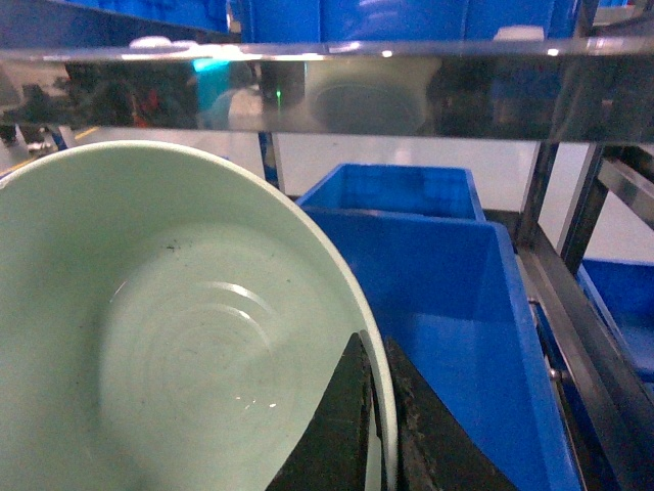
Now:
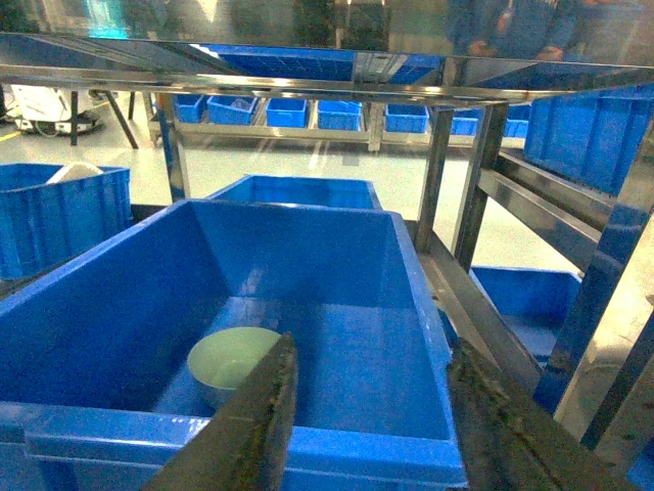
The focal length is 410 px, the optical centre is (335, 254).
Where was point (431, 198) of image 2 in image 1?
[538, 190]
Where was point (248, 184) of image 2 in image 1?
[340, 175]
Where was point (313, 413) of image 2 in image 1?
hidden
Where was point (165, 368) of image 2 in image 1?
hidden
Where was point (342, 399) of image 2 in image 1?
hidden
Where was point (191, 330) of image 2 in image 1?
hidden
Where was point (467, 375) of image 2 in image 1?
on the gripper
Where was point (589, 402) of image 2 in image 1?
out of view
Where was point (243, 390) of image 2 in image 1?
on the gripper
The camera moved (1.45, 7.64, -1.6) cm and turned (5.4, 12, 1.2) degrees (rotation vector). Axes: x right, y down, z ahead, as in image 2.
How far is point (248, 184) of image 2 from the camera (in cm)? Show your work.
In image 1: (340, 175)
Lens distortion: small
With the camera's turn undone = (340, 175) rotated by (-5.4, -12, -1.2) degrees = (252, 214)
Shift in y = 214 - 184 = 30 px
Pixels from centre = 214 - 254 = -40 px
Depth = (focal length * move down - pixels from centre * move ahead) / shift = (410 * 7.64 - (-40) * (-1.6)) / 30 = (3132.4 - 64) / 30 = 3068.4 / 30 = 102.3 cm
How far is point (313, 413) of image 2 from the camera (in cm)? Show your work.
In image 1: hidden, so can't triangulate
Depth: about 46.4 cm
